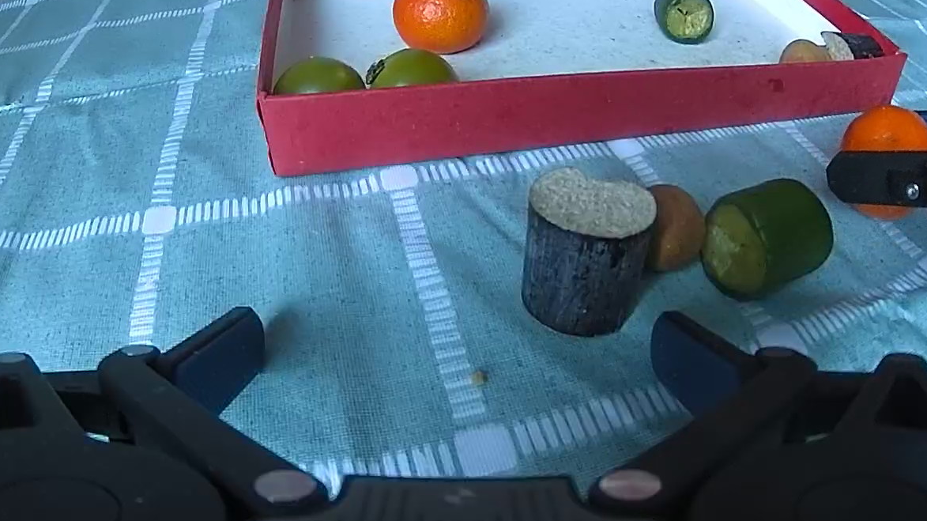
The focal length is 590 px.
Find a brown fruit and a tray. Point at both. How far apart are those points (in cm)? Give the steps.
Brown fruit: at (677, 228), depth: about 16.5 cm
Tray: at (555, 115), depth: about 21.5 cm
Difference across the image: about 4.7 cm
Depth difference = 21.5 - 16.5 = 5.0 cm
Straight-line distance = sqrt(difference across the image^2 + depth difference^2) = sqrt(4.7^2 + 5.0^2) = 6.9 cm
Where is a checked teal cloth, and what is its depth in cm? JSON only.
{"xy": [81, 147], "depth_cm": 22.7}
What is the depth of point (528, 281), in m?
0.161
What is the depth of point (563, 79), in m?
0.203
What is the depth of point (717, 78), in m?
0.217
